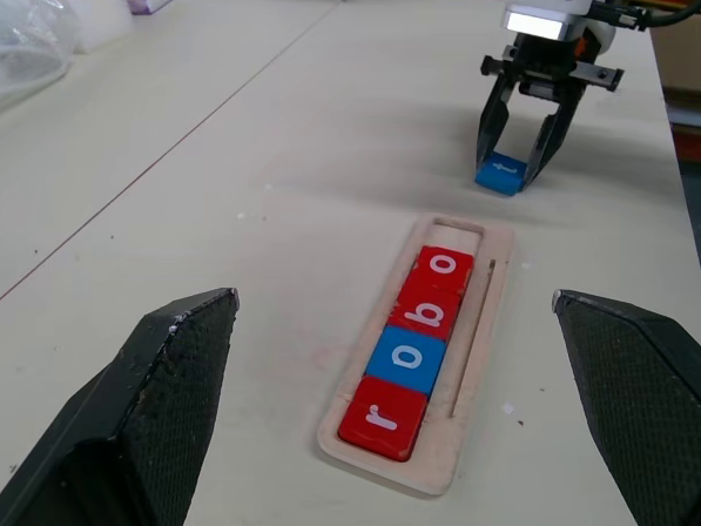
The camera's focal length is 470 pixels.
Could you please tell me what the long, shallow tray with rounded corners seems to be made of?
It seems to be made of light-coloured wood.

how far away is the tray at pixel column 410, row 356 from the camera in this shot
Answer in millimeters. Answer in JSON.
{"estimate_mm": 217}

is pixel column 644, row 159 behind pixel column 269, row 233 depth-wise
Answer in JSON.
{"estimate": true}

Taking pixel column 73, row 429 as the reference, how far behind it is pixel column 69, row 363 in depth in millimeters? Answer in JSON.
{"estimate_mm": 163}

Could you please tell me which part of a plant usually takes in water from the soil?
The roots usually take in water from the soil.

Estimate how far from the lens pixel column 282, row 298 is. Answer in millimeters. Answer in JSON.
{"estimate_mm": 244}

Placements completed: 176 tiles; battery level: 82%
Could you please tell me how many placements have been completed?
176 tiles.

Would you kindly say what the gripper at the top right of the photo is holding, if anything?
A small blue tile.

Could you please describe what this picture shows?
A pale table holds a narrow wooden tray with red and blue lettered tiles, while a robot gripper at the top right holds another blue tile and the dark fingers of a nearer gripper frame the view.

